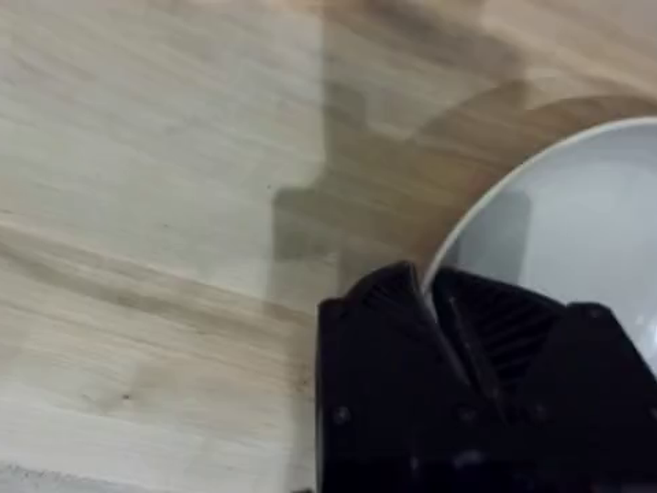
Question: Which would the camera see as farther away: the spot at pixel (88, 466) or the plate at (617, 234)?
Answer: The more distant is the spot at pixel (88, 466).

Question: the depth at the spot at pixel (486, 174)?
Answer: The spot at pixel (486, 174) sits about 21.6 cm away.

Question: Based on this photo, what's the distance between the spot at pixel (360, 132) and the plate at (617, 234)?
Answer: Roughly 12.1 cm in a straight line.

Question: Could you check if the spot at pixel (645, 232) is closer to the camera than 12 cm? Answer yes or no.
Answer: no

